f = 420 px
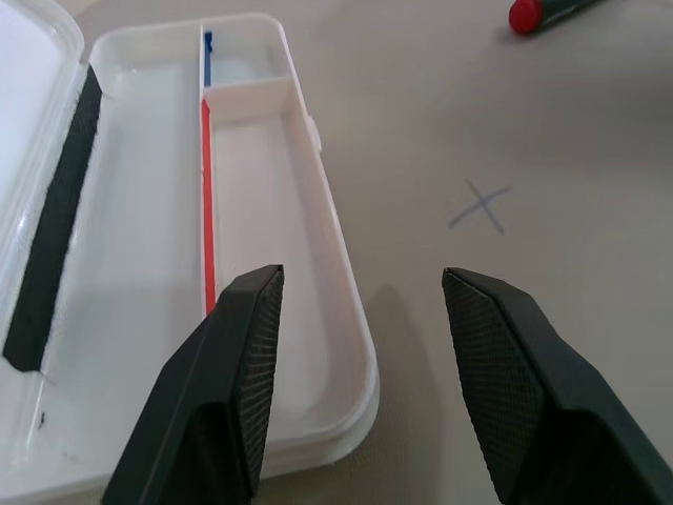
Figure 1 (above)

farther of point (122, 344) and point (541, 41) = point (541, 41)
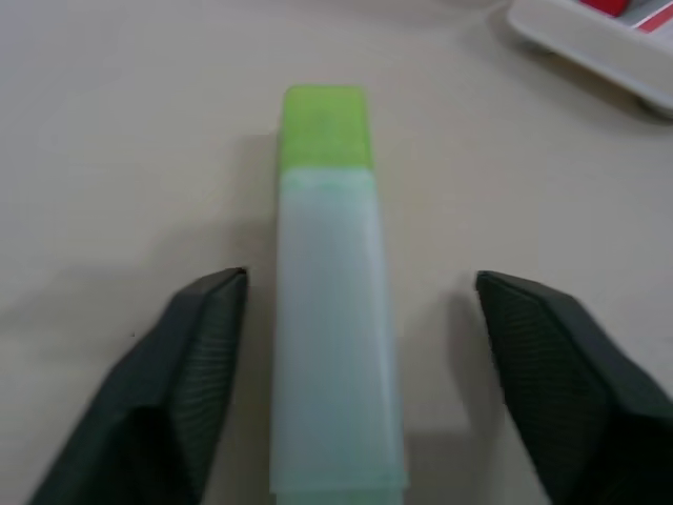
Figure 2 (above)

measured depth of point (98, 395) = 60 mm
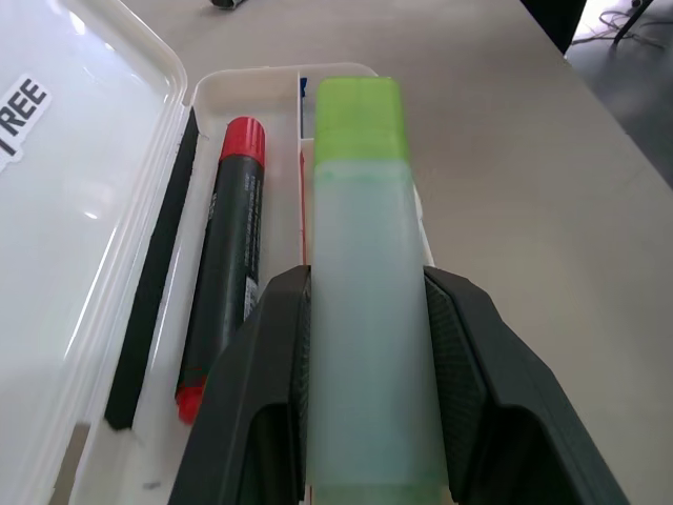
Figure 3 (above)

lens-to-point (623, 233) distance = 149 mm
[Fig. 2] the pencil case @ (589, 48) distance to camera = 146 mm
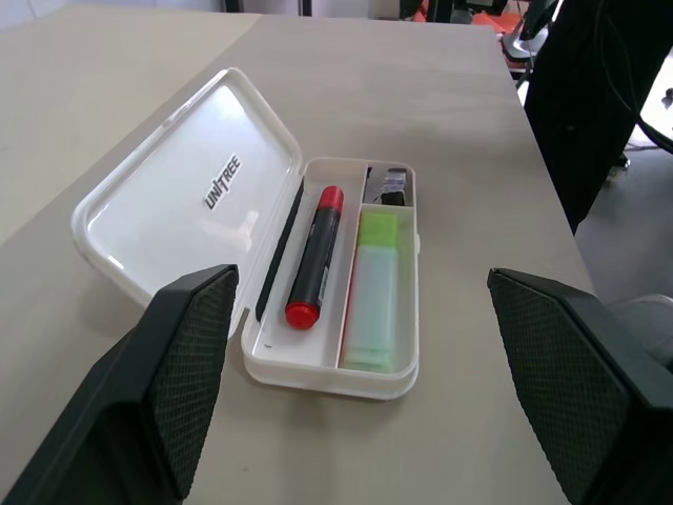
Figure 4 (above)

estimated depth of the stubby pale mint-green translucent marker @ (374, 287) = 235 mm
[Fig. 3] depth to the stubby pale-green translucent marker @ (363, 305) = 86 mm
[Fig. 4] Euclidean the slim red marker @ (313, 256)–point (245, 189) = 62 mm
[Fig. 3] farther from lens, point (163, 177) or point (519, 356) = point (163, 177)
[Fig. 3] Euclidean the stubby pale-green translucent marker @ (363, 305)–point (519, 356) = 32 mm
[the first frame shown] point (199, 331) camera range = 69 mm
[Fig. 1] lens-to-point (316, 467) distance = 90 mm
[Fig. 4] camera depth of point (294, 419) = 185 mm
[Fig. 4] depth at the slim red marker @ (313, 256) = 246 mm
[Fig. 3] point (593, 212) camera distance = 156 mm
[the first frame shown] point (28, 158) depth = 126 mm
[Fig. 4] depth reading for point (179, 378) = 67 mm
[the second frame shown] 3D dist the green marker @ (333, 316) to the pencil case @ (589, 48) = 141 mm
